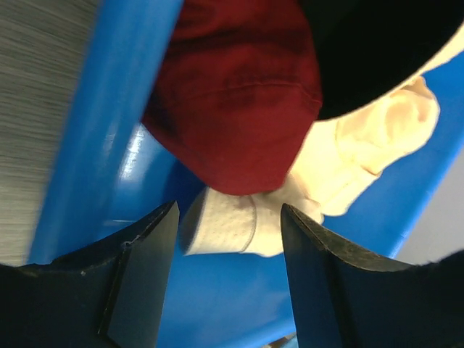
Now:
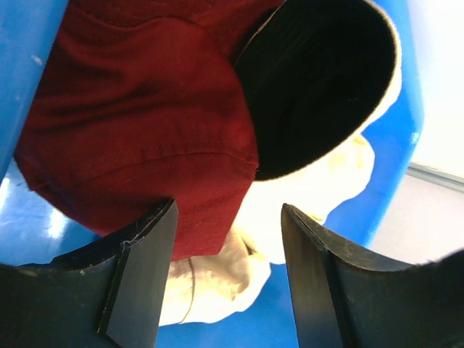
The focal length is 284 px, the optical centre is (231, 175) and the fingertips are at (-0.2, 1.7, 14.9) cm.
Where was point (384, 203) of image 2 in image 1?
[445, 162]
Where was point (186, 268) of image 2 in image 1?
[248, 204]
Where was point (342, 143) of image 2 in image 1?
[402, 84]
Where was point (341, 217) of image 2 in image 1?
[397, 173]
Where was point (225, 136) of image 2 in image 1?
[295, 71]
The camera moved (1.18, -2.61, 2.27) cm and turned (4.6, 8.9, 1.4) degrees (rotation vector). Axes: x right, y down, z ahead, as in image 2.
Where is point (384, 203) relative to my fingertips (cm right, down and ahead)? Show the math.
In image 1: (445, 162)
Lens distortion: small
Corrected for the turn = (445, 162) rotated by (-4.6, -8.9, -1.4) degrees = (382, 181)
Shift in y = 181 − 203 = -22 px
Pixels from centre = 181 − 175 = 6 px
Depth = (focal length × move down − pixels from centre × move ahead) / shift = (284 × (-2.61) − 6 × 2.27) / (-22) = (-741.24 − 13.62) / (-22) = -754.86 / (-22) = 34.3 cm
Right of the camera = (x − centre x) × depth / focal length = (384 − 231) × 34.3 / 284 = 18.5 cm
Down from the camera = (y − centre y) × depth / focal length = (203 − 175) × 34.3 / 284 = 3.4 cm
Offset = (right, down, depth) − fingertips = (18.5, 3.4, 34.3) − (-0.2, 1.7, 14.9) = (18.7, 1.7, 19.4) cm
Between the fingers? no
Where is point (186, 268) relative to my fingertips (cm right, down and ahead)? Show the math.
In image 1: (248, 204)
Lens distortion: small
Corrected for the turn = (248, 204) rotated by (-4.6, -8.9, -1.4) degrees = (205, 228)
Shift in y = 228 − 268 = -40 px
Pixels from centre = 228 − 175 = 53 px
Depth = (focal length × move down − pixels from centre × move ahead) / shift = (284 × (-2.61) − 53 × 2.27) / (-40) = (-741.24 − 120.31) / (-40) = -861.55 / (-40) = 21.5 cm
Right of the camera = (x − centre x) × depth / focal length = (186 − 231) × 21.5 / 284 = -3.4 cm
Down from the camera = (y − centre y) × depth / focal length = (268 − 175) × 21.5 / 284 = 7.0 cm
Offset = (right, down, depth) − fingertips = (-3.4, 7.0, 21.5) − (-0.2, 1.7, 14.9) = (-3.2, 5.3, 6.6) cm
Between the fingers? no
